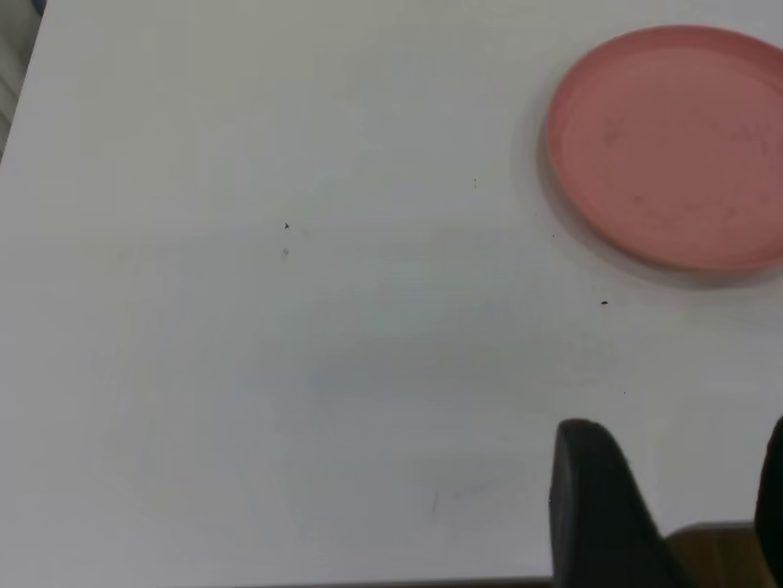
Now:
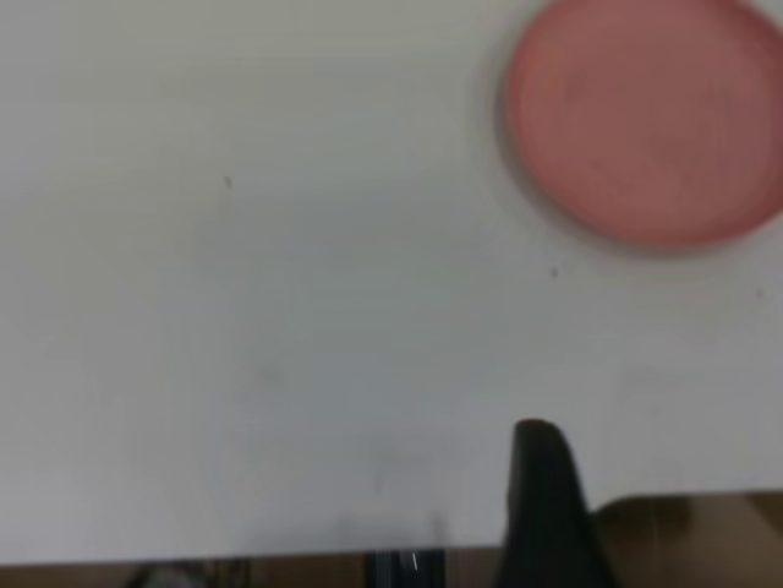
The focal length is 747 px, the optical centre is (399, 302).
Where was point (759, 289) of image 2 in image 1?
out of view
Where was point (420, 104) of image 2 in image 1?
[464, 158]
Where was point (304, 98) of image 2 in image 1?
[355, 158]
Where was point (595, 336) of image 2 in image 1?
[650, 364]
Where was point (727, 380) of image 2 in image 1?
out of view
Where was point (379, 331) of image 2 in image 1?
[431, 364]
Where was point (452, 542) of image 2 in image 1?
[513, 574]
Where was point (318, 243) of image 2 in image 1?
[370, 284]
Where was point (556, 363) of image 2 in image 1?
[611, 391]
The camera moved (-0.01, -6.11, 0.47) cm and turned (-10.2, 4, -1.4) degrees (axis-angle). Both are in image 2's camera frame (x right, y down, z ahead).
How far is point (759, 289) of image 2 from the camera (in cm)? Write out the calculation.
In image 1: out of view, so can't triangulate
Depth by eye ≈ 46.0 cm
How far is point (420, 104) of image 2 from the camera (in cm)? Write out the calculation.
In image 1: (464, 158)
Lens distortion: small
Without the rotation = (464, 158) rotated by (10.2, -4, 1.4) degrees = (419, 16)
Disparity in y = 16 − 104 = -88 px
Pixels from centre = 16 − 302 = -286 px
Depth = (focal length × move down − pixels from centre × move ahead) / disparity = (747 × (-6.11) − (-286) × 0.47) / (-88) = (-4564.17 − (-134.42)) / (-88) = -4429.75 / (-88) = 50.3 cm
